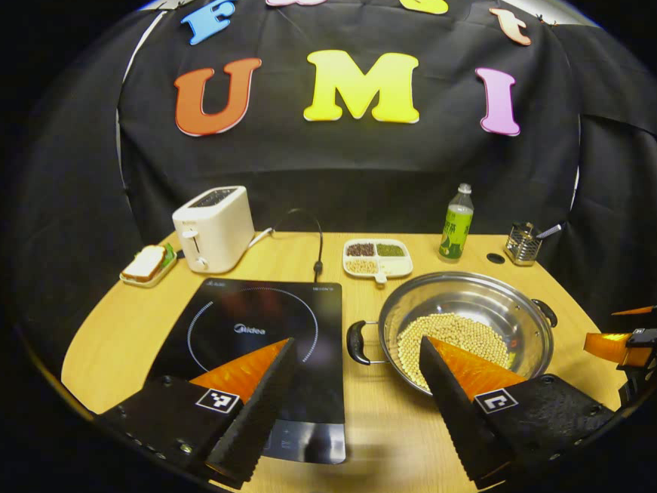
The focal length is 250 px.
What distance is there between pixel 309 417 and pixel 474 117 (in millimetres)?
891

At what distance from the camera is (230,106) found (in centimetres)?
57.6

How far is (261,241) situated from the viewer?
659 millimetres

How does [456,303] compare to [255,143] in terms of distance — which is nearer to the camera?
[456,303]

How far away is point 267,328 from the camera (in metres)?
0.315

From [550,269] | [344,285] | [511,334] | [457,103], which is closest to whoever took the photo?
[511,334]

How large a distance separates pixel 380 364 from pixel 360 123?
0.664 m

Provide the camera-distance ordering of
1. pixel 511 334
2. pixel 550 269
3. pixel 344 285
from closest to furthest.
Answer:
1. pixel 511 334
2. pixel 344 285
3. pixel 550 269

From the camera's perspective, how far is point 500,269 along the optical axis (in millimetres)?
463

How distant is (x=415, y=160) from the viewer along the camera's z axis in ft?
2.129

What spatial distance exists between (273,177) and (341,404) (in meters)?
0.662

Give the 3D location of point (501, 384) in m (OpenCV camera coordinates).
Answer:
(0.073, 0.071, 0.069)

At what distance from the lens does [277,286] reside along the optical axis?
0.406 metres

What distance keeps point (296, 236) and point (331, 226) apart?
13.5cm

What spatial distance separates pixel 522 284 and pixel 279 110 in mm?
819

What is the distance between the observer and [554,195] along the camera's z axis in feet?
1.856

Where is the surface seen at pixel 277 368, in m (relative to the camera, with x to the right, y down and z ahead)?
(-0.029, 0.073, 0.112)

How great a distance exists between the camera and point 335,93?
1.854ft

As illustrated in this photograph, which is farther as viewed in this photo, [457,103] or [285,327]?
[457,103]

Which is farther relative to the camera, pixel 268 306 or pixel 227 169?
pixel 227 169

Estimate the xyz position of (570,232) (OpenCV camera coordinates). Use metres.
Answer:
(0.890, -0.053, 0.555)

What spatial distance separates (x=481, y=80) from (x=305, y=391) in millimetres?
964

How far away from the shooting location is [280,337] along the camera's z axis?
0.301m
